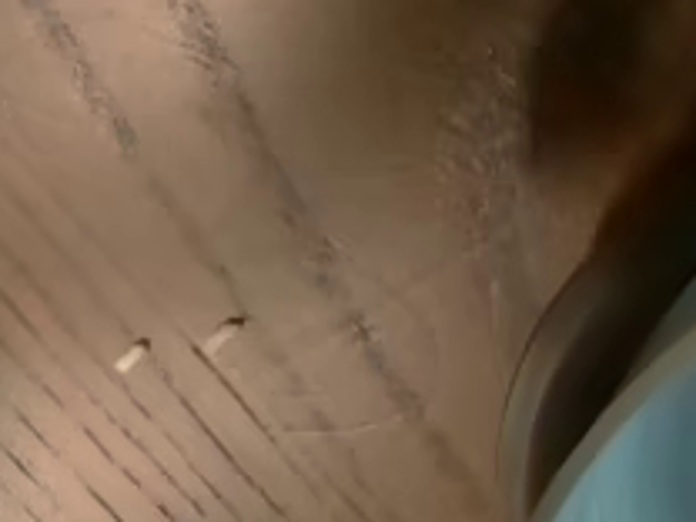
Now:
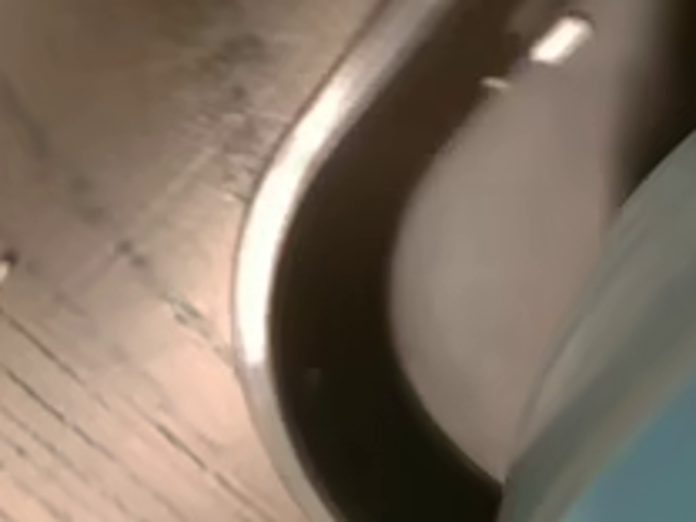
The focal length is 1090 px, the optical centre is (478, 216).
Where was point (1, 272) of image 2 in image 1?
[226, 335]
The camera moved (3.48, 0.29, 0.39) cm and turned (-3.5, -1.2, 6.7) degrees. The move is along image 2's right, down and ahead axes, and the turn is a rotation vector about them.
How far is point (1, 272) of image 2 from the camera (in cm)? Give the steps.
Same point in image 1: (226, 335)
Lens distortion: small
With the camera's turn undone = (226, 335) rotated by (3.5, 1.2, -6.7) degrees = (263, 295)
Parallax in x = 263 - 1 = 262 px
Pixels from centre = 263 - 478 = -215 px
Depth = (focal length * move right - pixels from centre * move ahead) / parallax = (1090 * 3.48 - (-215) * 0.39) / 262 = (3793.2 - (-83.85)) / 262 = 3877.05 / 262 = 14.8 cm
